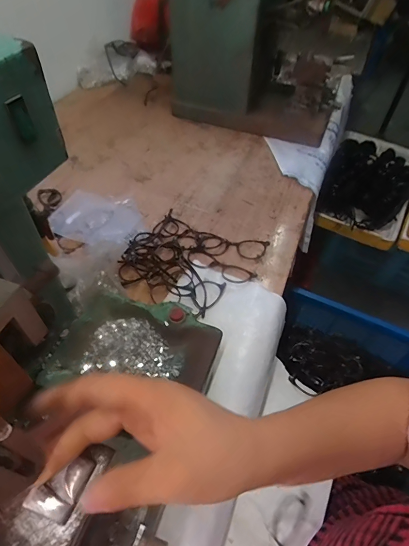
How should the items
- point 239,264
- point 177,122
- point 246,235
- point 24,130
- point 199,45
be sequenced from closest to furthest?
point 24,130
point 239,264
point 246,235
point 199,45
point 177,122

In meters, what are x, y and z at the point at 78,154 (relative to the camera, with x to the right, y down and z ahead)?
(-0.366, -0.344, 0.981)

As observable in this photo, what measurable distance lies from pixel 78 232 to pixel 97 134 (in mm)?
532

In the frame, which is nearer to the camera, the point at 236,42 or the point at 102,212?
the point at 102,212

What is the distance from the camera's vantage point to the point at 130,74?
1.436m

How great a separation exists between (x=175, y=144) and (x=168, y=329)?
0.881 m

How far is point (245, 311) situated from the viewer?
0.617m

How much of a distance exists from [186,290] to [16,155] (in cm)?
42.7

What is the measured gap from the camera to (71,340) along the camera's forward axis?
1.528 ft

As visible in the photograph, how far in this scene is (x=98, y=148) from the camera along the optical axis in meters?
1.033

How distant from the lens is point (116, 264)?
652mm

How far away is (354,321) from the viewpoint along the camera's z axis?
1338 millimetres

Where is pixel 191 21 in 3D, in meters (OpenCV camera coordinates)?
(-0.043, -0.837, 1.122)

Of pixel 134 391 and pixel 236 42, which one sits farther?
pixel 236 42

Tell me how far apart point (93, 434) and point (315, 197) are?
1.262 m

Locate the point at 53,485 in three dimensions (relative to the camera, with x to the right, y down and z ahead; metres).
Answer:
(-0.107, 0.150, 0.238)

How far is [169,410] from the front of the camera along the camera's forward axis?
0.658 feet

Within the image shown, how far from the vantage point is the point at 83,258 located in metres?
0.621

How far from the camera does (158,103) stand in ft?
4.731

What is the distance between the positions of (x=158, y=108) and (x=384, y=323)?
1.252 m

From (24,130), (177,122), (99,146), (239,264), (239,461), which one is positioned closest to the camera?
(239,461)

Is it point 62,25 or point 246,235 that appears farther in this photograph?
point 62,25

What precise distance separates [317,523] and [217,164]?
104.4cm
